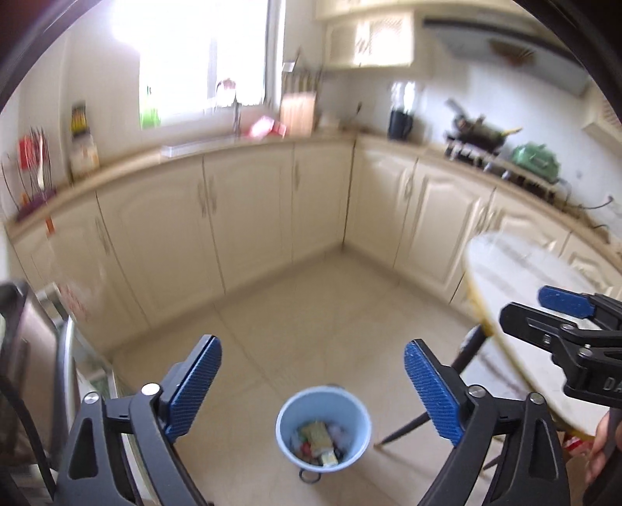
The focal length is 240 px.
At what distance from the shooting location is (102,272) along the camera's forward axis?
719mm

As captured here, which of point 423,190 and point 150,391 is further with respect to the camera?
point 423,190

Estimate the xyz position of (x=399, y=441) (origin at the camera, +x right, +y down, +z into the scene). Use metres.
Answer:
(0.322, 0.625, 0.739)

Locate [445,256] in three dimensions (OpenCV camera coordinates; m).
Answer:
(0.692, -0.093, 1.182)

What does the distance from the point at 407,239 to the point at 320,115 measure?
118.5 cm

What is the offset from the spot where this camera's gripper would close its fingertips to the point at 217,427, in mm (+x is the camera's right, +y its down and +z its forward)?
(-355, 530, 616)

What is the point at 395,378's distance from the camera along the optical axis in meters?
0.970

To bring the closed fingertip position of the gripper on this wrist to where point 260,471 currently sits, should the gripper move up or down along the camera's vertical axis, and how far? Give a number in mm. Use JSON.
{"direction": "down", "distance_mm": 632}

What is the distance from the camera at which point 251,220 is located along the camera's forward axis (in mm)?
1131

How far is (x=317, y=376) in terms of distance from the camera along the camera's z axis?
0.978 meters

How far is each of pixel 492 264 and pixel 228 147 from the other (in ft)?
3.153

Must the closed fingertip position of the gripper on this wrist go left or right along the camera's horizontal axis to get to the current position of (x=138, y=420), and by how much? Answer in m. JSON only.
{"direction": "left", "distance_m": 0.051}

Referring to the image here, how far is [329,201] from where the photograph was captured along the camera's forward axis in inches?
55.54

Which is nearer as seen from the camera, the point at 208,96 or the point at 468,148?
the point at 468,148

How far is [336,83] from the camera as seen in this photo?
5.159ft

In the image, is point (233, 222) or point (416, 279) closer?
point (233, 222)

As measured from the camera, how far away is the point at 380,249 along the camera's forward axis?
1.532m

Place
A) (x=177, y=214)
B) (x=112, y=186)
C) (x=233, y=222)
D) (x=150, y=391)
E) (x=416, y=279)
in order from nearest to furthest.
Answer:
(x=150, y=391)
(x=112, y=186)
(x=177, y=214)
(x=233, y=222)
(x=416, y=279)

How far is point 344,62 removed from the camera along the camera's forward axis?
1.335m

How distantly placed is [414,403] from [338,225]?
1.138 meters

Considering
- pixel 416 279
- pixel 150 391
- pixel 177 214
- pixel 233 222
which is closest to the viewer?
pixel 150 391

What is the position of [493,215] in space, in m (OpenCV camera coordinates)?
(0.807, -0.260, 0.883)

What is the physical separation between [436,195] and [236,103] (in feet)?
3.949

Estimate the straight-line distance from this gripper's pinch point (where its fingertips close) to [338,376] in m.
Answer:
0.944

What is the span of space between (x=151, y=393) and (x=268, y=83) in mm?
1949

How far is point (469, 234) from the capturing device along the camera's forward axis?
102.0cm

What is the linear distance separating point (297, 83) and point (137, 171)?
1.346 meters
